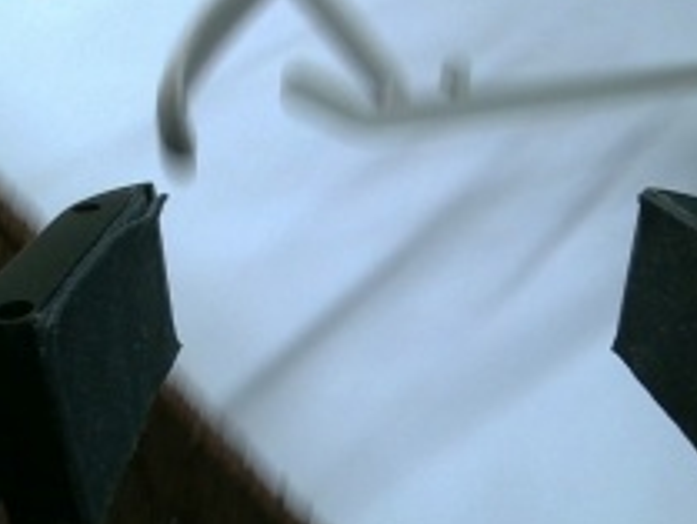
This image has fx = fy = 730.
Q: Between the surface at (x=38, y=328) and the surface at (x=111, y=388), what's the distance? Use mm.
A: 19 mm.
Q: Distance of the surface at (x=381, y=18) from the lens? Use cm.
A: 46.7 cm.
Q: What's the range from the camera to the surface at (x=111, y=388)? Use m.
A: 0.090 m.
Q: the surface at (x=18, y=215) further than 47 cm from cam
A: No.
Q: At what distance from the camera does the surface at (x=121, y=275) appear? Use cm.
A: 9.4 cm.
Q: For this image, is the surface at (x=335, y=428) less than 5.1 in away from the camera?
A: No.
